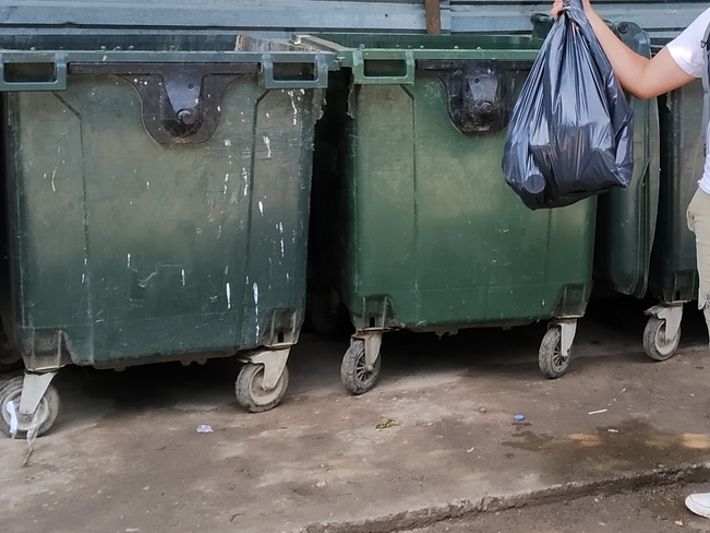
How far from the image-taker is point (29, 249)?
4.21 meters

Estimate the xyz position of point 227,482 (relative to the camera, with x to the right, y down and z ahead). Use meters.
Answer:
(-0.38, 0.66, 4.00)

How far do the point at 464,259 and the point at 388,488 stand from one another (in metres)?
1.08

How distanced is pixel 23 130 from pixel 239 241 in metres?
0.80

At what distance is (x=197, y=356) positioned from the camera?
14.8ft

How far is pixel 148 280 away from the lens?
4.35 meters

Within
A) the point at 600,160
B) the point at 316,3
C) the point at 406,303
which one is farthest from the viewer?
the point at 316,3

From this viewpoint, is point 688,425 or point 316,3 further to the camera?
point 316,3

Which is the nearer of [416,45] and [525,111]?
[525,111]

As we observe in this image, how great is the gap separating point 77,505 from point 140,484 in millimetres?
205

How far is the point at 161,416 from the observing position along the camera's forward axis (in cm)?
462

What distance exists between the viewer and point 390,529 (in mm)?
3720

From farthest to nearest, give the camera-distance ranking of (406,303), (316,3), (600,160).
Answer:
(316,3), (406,303), (600,160)

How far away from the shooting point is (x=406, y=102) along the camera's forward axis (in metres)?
4.48

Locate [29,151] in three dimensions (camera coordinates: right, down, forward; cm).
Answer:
(-103, -38, 415)

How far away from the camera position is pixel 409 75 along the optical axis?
4.35 metres

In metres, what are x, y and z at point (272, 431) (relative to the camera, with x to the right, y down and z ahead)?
(-0.27, 0.56, 4.42)

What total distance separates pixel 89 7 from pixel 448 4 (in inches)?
66.2

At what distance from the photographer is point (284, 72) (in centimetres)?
429

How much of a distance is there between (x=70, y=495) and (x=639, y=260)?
2301 mm

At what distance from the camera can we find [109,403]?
478 centimetres

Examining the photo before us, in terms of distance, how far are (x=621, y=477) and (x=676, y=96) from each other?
1.69 meters
